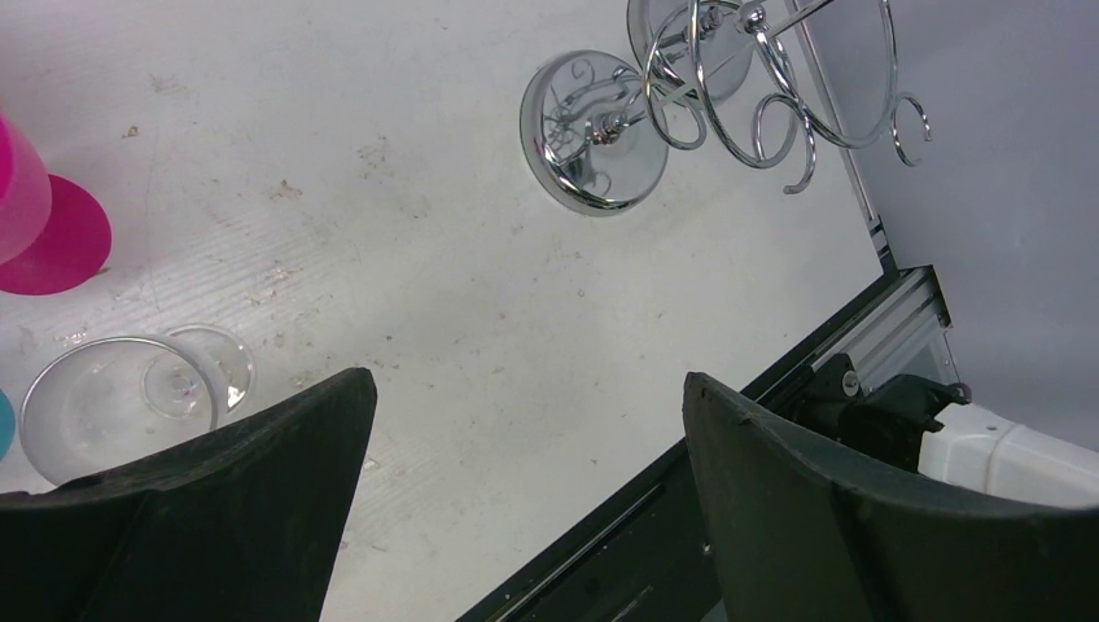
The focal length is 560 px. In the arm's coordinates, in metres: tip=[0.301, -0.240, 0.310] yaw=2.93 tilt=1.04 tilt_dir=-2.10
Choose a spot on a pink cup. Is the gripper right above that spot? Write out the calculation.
Pink cup: at (35, 213)
Where the gripper would land: (354, 366)
Error right in the image: about -0.151 m
Error up in the image: about 0.067 m
Image right, in the arm's axes = (cos(yaw), sin(yaw)) = (cos(2.93), sin(2.93)) = (-0.978, 0.210)
Image up, in the arm's axes = (-sin(yaw), cos(yaw)) = (-0.210, -0.978)
Move = error right * image right + error up * image up = -0.151 * (-0.978, 0.210) + 0.067 * (-0.210, -0.978) = (0.134, -0.097) m
Target = tip + move = (0.301, -0.240) + (0.134, -0.097) = (0.435, -0.337) m
Length of the move = sqrt(0.134^2 + (-0.097)^2) = 0.165 m
Lined up (within 0.02 m)? 0.165 >= 0.02, so no
